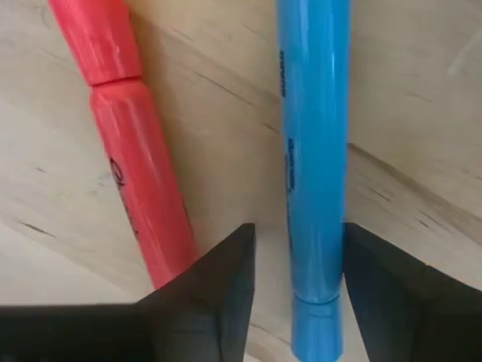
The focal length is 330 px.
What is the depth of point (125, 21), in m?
0.087
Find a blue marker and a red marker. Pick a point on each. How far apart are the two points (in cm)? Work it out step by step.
Blue marker: at (313, 16), depth ≈ 7.3 cm
Red marker: at (90, 16), depth ≈ 8.2 cm
Gap in the image plane ≈ 5.5 cm
Depth gap = 8.2 − 7.3 = 0.9 cm
Straight-line distance = √(gap in the image plane² + depth gap²) = √(5.5² + 0.9²) = 5.6 cm
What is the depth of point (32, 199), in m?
0.118
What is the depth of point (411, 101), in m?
0.093
